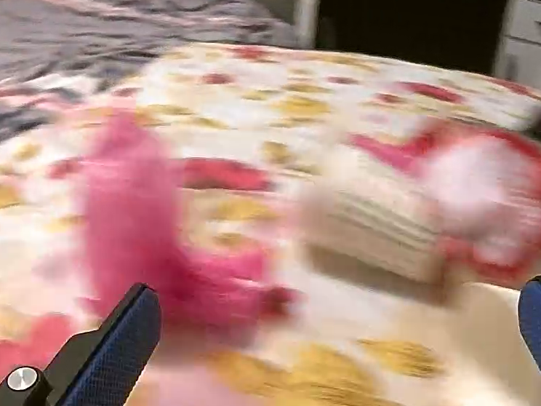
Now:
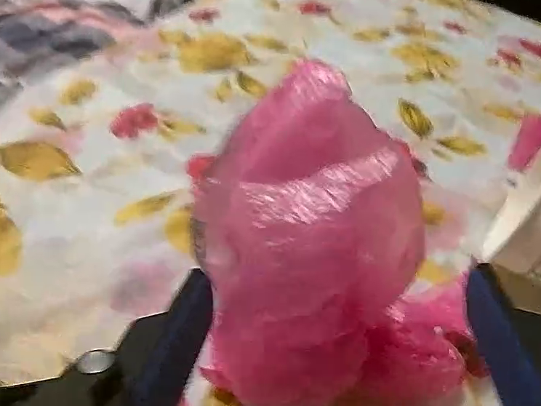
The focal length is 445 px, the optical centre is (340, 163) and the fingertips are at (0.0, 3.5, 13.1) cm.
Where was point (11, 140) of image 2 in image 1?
out of view
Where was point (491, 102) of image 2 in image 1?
[351, 135]
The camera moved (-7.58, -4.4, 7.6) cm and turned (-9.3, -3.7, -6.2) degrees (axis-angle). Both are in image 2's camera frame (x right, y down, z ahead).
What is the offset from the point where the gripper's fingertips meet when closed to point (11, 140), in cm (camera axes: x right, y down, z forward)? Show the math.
Same point in image 1: out of view, so can't triangulate
Estimated depth ≈ 20.4 cm
Right of the camera ≈ -18.9 cm
Down from the camera ≈ -1.4 cm
From the fingertips = (right, down, depth) - fingertips = (-18.9, -1.4, 20.4) - (0.0, 3.5, 13.1) = (-18.9, -4.9, 7.3) cm
Would closing now pinch that exact spot? no
